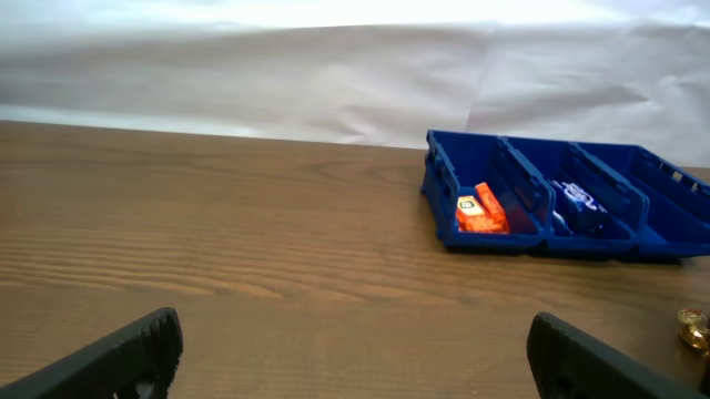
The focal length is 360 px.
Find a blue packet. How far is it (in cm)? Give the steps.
Location: (580, 210)
Endpoints: (549, 181), (601, 233)
Apparent span = √((601 - 549)² + (233 - 181)²) = 74 px
Real span ≈ 8.8 cm
Depth = focal length · real span / apparent span = 360 · 8.8 / 74 = 42.8 cm
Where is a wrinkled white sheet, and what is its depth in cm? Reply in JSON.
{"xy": [346, 71], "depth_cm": 55.9}
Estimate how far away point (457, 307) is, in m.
0.33
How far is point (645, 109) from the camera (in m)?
0.59
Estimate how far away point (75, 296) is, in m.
0.31
